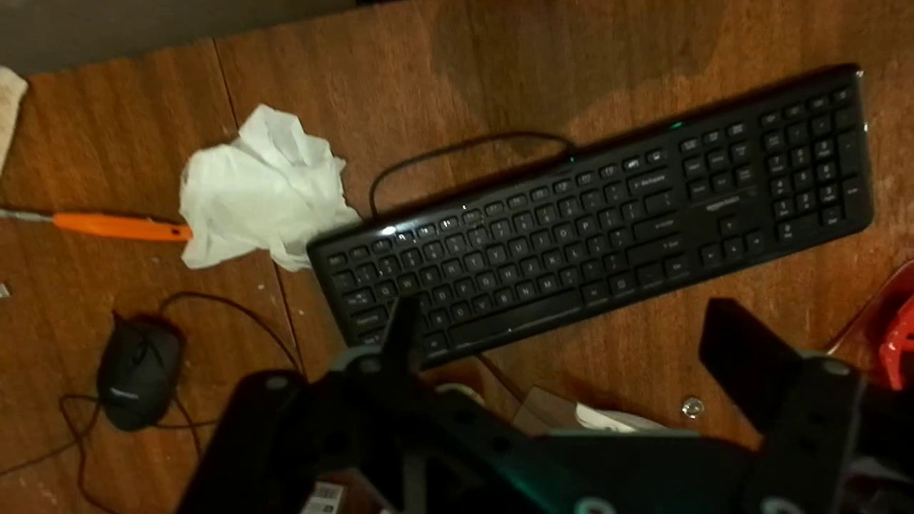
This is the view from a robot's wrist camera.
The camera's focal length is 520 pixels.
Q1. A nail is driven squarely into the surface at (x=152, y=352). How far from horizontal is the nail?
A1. 76°

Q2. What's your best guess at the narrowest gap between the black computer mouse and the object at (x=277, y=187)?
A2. 0.053 meters

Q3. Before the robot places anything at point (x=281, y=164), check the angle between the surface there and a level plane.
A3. 11°

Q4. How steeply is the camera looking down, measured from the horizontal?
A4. 77°

